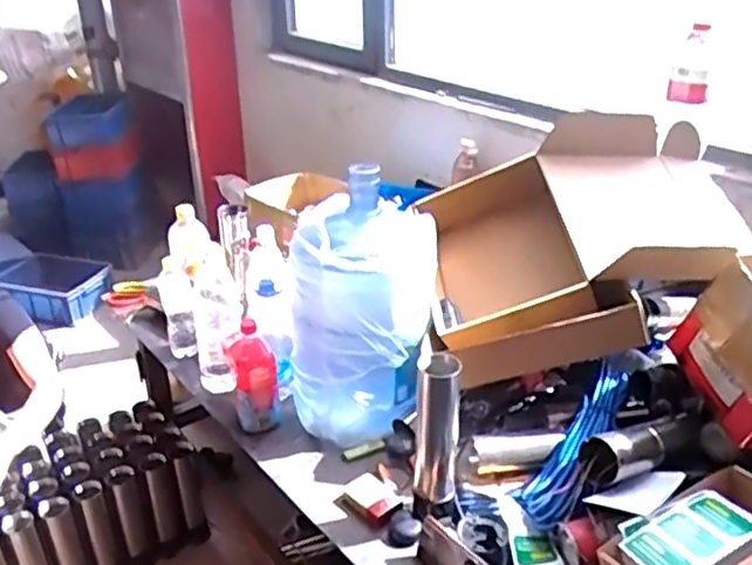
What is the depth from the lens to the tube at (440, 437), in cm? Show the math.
Edge pixels: (440, 352), (434, 504)
Actual size across the view ≈ 23.5 cm
Size in pixels = √((440 - 434)² + (504 - 352)²) = 152 px
Focal length ≈ 740 px
Depth = focal length · actual size / size in pixels = 740 · 23.5 / 152 = 114.4 cm
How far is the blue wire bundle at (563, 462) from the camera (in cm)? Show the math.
Edge pixels: (629, 375), (530, 521)
Actual size across the view ≈ 28.7 cm
Size in pixels = √((629 - 530)² + (521 - 375)²) = 176 px
Depth = focal length · actual size / size in pixels = 740 · 28.7 / 176 = 120.7 cm
